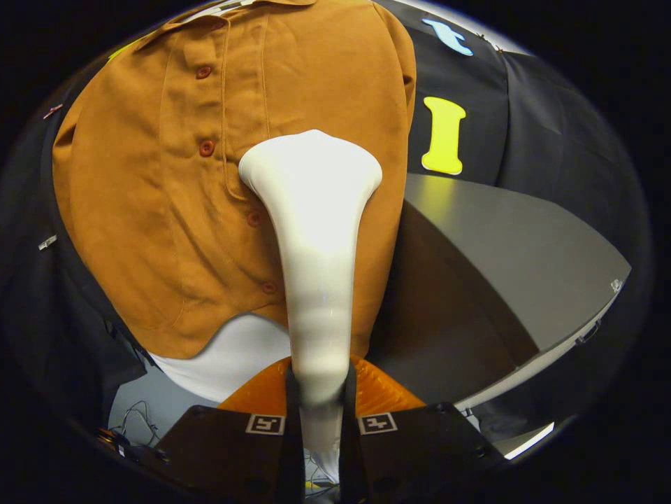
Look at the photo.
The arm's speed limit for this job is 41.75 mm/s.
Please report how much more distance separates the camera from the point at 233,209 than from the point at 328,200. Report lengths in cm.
4.7 cm
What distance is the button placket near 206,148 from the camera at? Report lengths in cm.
14.2 cm
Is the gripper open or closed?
Closed around a white object
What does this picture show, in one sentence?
A robot or hand-held gripper holds a white steamer-like tool up to an orange-brown button-up shirt.
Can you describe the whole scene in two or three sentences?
A gripper holds a white, glossy handheld object with a flared head, which looks like a garment steamer, in front of an orange-brown buttoned shirt. The shirt lies against a white surface, with a grey panel to its right. Behind are dark drapes with a yellow letter I and a blue letter t on them.
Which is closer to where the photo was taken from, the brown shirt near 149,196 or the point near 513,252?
the point near 513,252
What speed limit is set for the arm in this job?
41.75 mm/s
